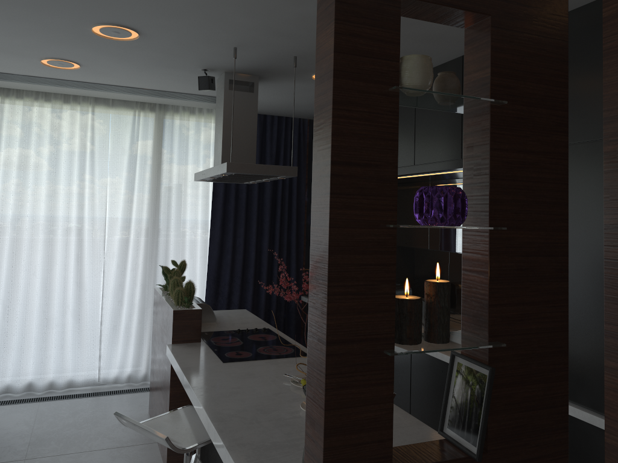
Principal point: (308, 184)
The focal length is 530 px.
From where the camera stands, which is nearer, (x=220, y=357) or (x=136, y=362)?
(x=220, y=357)

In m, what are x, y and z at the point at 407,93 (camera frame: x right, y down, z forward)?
(0.24, -0.22, 1.29)

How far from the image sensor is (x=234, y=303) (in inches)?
201

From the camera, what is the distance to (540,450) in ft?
4.59

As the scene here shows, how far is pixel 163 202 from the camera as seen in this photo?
16.3ft

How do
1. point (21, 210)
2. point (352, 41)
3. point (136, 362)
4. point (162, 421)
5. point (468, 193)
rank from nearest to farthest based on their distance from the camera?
point (352, 41) < point (468, 193) < point (162, 421) < point (21, 210) < point (136, 362)

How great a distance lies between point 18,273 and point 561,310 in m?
4.38

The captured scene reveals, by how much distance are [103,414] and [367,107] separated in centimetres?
383

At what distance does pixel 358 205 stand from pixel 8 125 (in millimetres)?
4249

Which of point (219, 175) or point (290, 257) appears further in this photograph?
point (290, 257)

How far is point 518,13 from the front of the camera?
4.71ft

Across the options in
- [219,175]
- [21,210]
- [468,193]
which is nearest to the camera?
[468,193]

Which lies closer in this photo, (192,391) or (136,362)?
(192,391)

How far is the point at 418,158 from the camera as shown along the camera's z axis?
11.7ft

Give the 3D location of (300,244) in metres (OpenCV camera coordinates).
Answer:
(-0.09, 0.62, 5.42)

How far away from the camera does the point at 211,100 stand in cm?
466

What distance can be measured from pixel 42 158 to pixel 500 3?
14.0ft

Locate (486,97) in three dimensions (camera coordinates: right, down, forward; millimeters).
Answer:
(467, -228, 1401)

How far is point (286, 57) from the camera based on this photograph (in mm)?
3357

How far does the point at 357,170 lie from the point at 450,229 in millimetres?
2933

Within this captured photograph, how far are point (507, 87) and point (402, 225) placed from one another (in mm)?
496

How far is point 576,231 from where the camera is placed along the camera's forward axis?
239cm

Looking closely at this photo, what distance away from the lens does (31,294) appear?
4.51 m
